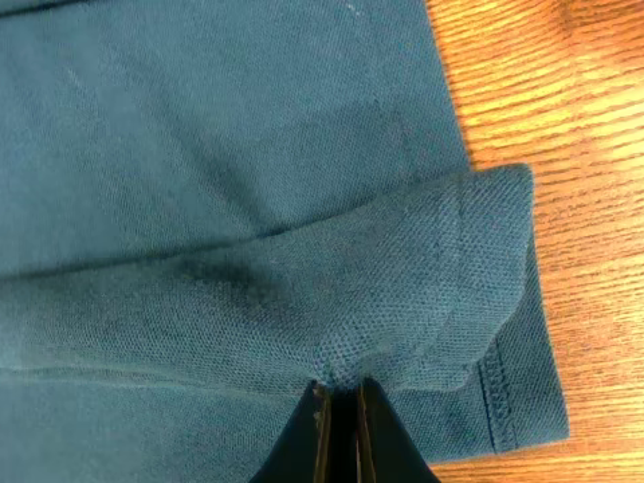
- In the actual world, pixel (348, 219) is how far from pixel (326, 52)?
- I get 55 millimeters.
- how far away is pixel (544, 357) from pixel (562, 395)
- 15 millimeters
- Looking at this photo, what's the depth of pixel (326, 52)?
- 143 millimeters, roughly.
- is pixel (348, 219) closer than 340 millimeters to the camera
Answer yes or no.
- yes
